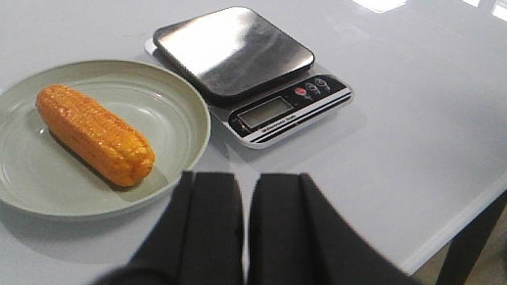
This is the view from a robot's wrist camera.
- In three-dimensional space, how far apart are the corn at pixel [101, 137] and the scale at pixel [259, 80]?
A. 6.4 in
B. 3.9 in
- A
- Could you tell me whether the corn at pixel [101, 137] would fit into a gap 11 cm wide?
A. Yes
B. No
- A
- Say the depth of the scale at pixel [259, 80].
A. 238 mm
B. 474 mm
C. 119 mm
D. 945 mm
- B
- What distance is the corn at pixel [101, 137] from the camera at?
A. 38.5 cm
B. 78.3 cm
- A
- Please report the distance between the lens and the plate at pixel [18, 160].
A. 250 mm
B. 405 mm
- B
